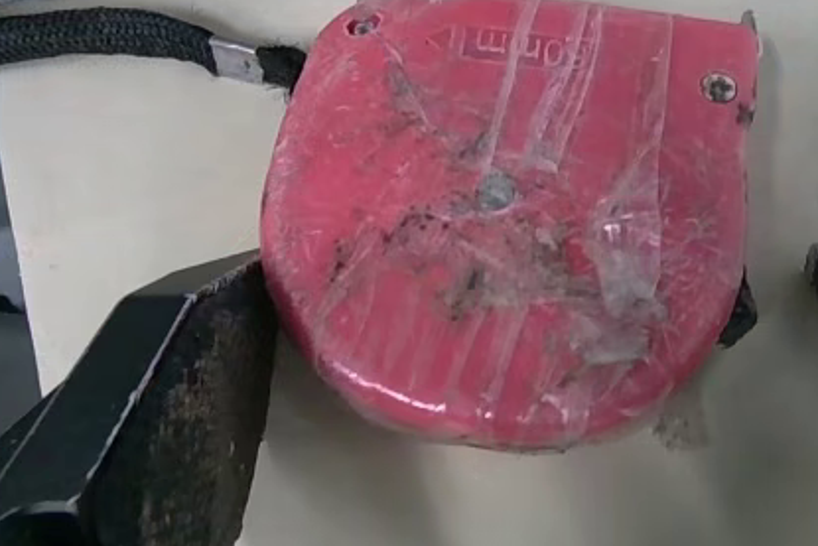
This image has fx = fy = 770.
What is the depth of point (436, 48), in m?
0.10
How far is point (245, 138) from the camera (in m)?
0.12
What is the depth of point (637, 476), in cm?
9.5
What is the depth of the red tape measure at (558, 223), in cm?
9.0
